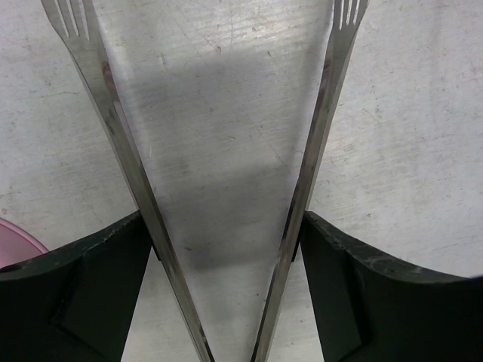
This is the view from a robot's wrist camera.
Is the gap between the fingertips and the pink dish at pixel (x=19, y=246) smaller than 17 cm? Yes.
